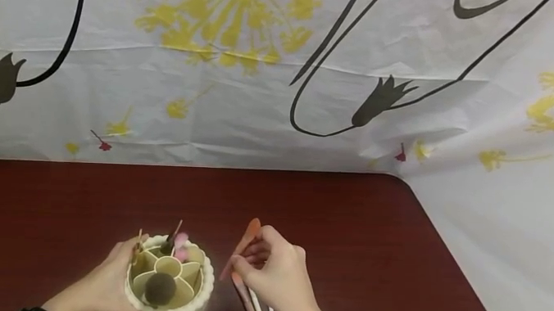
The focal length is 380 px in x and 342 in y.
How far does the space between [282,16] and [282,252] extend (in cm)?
34.1

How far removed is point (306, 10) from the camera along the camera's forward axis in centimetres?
53.6

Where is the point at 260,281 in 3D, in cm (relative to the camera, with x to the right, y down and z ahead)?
(-1.8, 14.6, 40.9)

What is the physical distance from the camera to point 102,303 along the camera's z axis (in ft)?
1.324

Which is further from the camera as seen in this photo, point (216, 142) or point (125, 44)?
point (216, 142)

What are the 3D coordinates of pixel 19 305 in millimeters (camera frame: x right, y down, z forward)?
(-372, 247, 491)

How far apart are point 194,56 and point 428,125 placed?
431mm

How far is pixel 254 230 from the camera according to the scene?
17.71 inches

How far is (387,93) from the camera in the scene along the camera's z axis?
2.139 ft

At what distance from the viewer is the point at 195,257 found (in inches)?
19.19

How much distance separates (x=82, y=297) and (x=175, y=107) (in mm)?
368

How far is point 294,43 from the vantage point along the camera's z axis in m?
0.572

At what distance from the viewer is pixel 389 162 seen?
2.826 ft

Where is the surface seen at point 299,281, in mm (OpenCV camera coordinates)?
(22, 145, 416)

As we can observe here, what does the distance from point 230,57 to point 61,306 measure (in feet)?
1.442

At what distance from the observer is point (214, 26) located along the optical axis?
54.6 cm

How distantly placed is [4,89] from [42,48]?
0.109 m

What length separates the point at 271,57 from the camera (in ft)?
1.926

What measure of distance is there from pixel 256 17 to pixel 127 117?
0.286 meters

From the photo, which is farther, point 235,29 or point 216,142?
point 216,142
